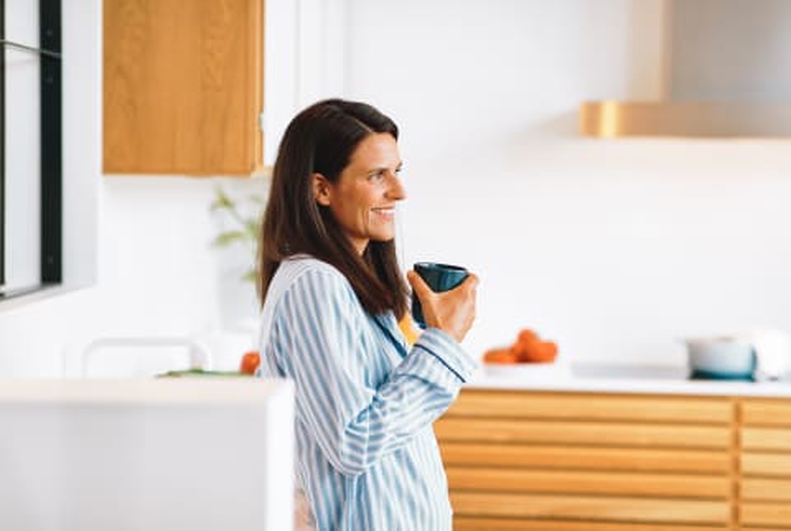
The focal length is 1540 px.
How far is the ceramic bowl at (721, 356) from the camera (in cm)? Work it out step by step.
Opposite edges: (687, 356), (756, 358)
Actual size: about 20.6 cm
Size in the image = sqrt((756 - 687)^2 + (358 - 356)^2) = 69 px
Depth = focal length * actual size / size in the image = 1540 * 20.6 / 69 = 459.8 cm
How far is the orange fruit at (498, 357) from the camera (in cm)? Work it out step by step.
Opposite edges: (483, 356), (516, 356)
Actual size: about 10.0 cm
Size in the image = 516 - 483 = 33 px
Depth = focal length * actual size / size in the image = 1540 * 10.0 / 33 = 466.7 cm
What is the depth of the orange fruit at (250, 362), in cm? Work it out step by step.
Opposite edges: (250, 350), (250, 374)
Actual size: about 5.7 cm
Size in the image = 374 - 350 = 24 px
Depth = focal length * actual size / size in the image = 1540 * 5.7 / 24 = 365.8 cm
